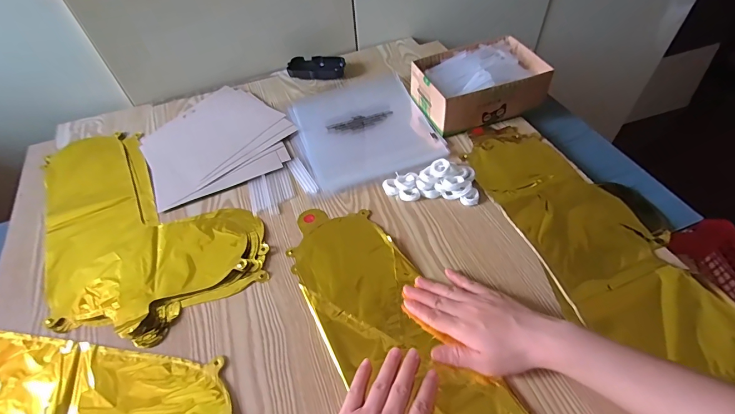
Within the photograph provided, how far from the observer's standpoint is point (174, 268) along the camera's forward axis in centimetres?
47.4

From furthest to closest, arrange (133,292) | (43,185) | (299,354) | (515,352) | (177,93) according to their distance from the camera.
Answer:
(177,93) > (43,185) > (133,292) > (299,354) > (515,352)

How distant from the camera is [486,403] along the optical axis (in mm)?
356

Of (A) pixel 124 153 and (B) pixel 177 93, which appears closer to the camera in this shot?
(A) pixel 124 153

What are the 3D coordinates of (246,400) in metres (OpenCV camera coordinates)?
(-0.124, 0.197, 0.373)

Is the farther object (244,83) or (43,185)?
(244,83)

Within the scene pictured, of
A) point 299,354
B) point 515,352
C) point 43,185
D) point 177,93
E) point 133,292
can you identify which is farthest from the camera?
point 177,93

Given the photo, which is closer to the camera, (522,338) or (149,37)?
(522,338)

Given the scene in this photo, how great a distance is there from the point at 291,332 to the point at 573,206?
39.3 cm

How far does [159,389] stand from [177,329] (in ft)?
0.217

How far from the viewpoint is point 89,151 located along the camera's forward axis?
0.638 metres

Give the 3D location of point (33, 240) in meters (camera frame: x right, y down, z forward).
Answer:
(-0.476, 0.048, 0.514)

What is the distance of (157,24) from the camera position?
635 millimetres

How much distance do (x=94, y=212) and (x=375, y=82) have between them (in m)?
0.517

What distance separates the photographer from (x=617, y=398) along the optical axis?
32.1 cm

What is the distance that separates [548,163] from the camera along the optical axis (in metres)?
0.556

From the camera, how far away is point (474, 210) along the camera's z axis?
51.1 cm

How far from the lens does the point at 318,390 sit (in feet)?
1.235

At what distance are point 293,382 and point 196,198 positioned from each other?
1.052ft

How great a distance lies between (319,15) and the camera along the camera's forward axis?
73.9 centimetres

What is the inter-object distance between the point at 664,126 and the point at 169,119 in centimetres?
198.9

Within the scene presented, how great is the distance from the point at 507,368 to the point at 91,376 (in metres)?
0.437

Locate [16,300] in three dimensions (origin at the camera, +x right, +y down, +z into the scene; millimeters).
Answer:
(-442, 118, 454)
